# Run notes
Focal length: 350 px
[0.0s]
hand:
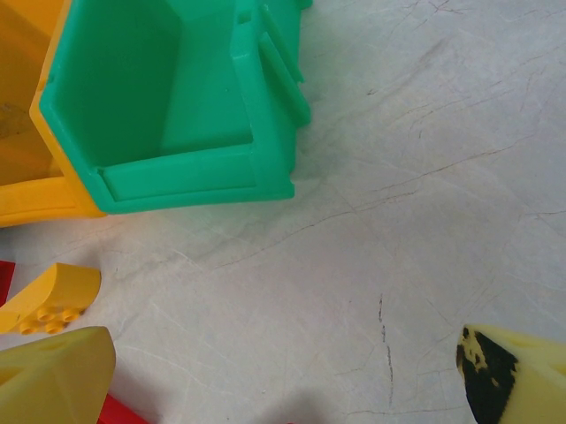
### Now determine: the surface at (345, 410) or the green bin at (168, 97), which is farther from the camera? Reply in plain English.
It's the green bin at (168, 97).

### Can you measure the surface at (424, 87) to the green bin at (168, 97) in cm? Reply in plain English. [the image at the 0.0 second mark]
Estimated: 17.3 cm.

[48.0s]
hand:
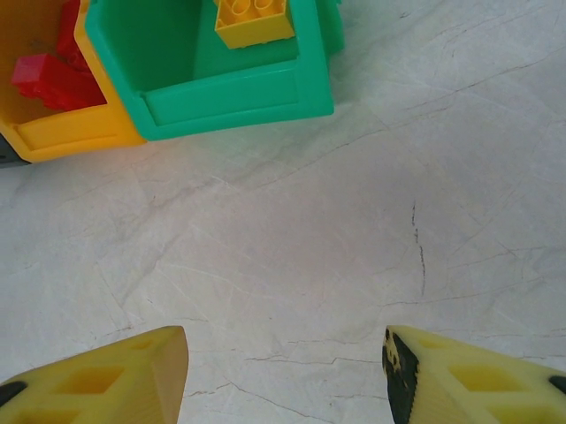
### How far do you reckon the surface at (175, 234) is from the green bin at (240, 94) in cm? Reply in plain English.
About 10.2 cm apart.

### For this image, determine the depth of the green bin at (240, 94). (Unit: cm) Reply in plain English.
The green bin at (240, 94) sits about 18.1 cm away.

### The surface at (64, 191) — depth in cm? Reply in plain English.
The camera is 28.6 cm from the surface at (64, 191).

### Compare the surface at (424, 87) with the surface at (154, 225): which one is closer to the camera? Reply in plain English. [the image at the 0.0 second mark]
The surface at (424, 87) sits closer.

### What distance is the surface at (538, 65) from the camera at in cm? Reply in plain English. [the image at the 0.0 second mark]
16.1 cm or so.

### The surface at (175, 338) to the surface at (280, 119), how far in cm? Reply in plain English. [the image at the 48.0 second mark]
Estimated: 12.9 cm.

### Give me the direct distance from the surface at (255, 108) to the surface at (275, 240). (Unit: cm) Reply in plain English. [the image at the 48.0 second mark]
Straight line: 7.3 cm.

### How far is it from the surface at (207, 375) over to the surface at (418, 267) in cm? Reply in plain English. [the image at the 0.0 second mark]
That's roughly 12.0 cm.

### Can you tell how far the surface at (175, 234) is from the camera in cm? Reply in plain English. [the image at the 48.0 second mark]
Depth: 22.9 cm.

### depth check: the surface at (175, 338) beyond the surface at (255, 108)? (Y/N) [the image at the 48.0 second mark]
N

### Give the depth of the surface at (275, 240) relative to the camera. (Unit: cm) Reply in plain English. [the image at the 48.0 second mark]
The depth is 19.9 cm.

